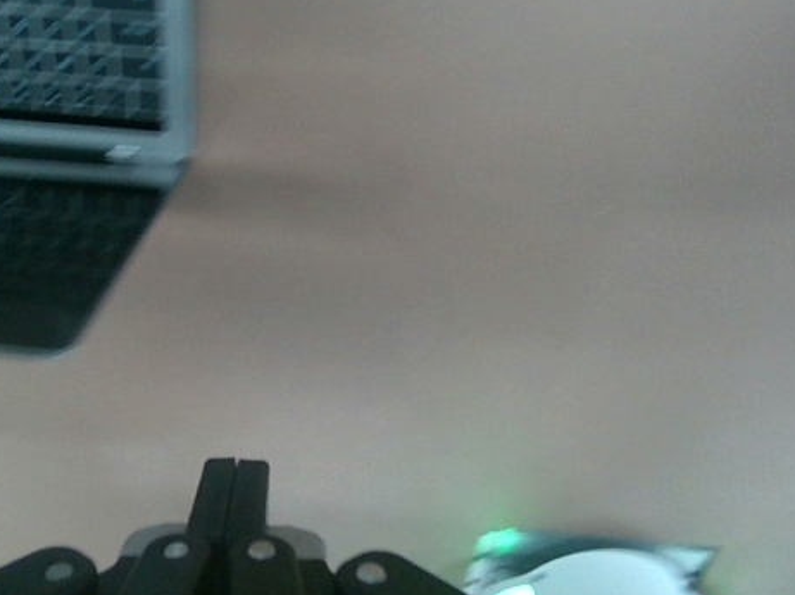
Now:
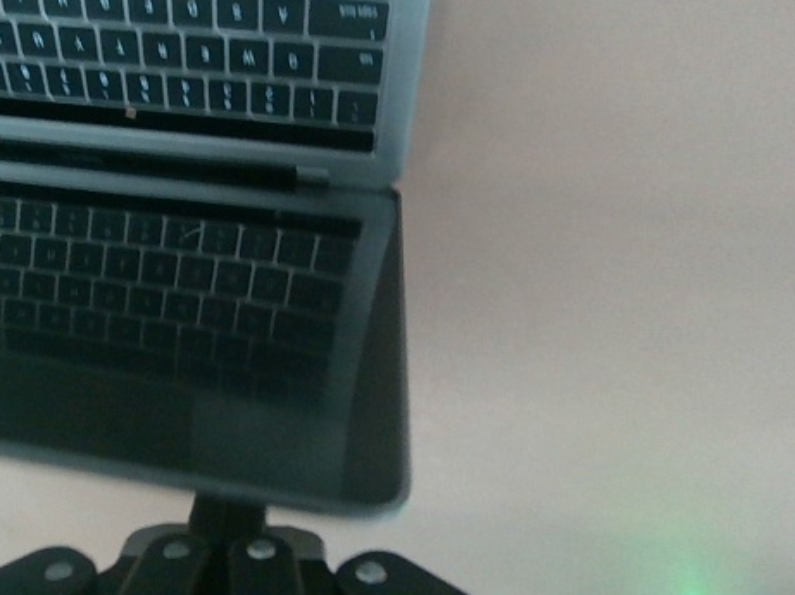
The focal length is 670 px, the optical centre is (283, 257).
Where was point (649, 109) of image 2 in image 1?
[357, 100]
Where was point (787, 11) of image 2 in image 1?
[430, 29]
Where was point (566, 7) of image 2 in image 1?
[285, 26]
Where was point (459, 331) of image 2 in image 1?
[254, 286]
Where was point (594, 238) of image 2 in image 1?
[339, 202]
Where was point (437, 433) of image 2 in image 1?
[252, 380]
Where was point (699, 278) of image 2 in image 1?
[421, 232]
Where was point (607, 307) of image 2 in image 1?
[361, 260]
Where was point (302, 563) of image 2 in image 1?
on the gripper
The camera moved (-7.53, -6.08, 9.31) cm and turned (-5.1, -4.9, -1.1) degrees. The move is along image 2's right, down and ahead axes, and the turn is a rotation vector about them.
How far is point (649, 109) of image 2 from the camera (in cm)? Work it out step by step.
Match in image 1: (357, 100)
Lens distortion: small
With the camera's turn undone = (357, 100) rotated by (5.1, 4.9, 1.1) degrees = (422, 35)
Parallax in x = 422 - 649 = -227 px
Pixels from centre = 422 - 283 = 139 px
Depth = (focal length * move right - pixels from centre * move ahead) / parallax = (670 * (-7.53) - 139 * 9.31) / (-227) = (-5045.1 - 1294.09) / (-227) = -6339.19 / (-227) = 27.9 cm
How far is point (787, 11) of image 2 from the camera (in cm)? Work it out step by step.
Match in image 1: (430, 29)
Lens distortion: small
With the camera's turn undone = (430, 29) rotated by (5.1, 4.9, 1.1) degrees = (503, -43)
Parallax in x = 503 - 787 = -284 px
Pixels from centre = 503 - 283 = 220 px
Depth = (focal length * move right - pixels from centre * move ahead) / parallax = (670 * (-7.53) - 220 * 9.31) / (-284) = (-5045.1 - 2048.2) / (-284) = -7093.3 / (-284) = 25.0 cm
